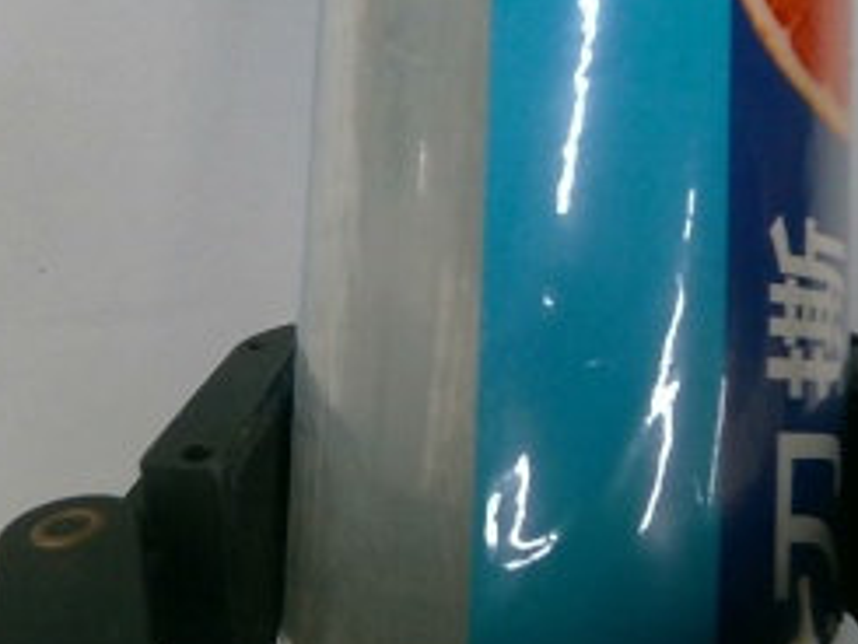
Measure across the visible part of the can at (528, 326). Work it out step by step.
Real size ~ 4.6 cm
Opposite edges: (303, 323), (846, 331)
Size in pixels = sqrt((846 - 303)**2 + (331 - 323)**2) = 543 px
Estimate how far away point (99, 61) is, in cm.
12.4
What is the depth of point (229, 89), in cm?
12.2
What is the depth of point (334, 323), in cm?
6.4
